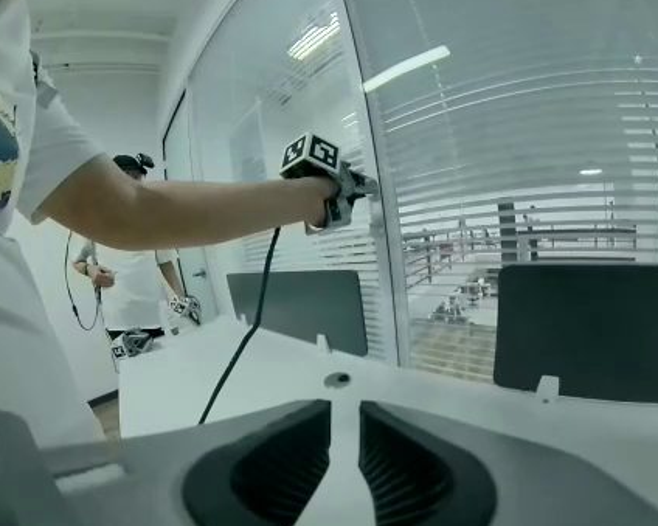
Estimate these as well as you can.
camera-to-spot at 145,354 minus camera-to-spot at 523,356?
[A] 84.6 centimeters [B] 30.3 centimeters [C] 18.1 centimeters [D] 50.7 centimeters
D

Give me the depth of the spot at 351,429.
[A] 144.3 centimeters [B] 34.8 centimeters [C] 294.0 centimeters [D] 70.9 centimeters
B

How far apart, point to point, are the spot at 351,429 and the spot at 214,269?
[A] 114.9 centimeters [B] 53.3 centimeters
A

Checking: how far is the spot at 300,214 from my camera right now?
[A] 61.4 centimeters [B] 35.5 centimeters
B

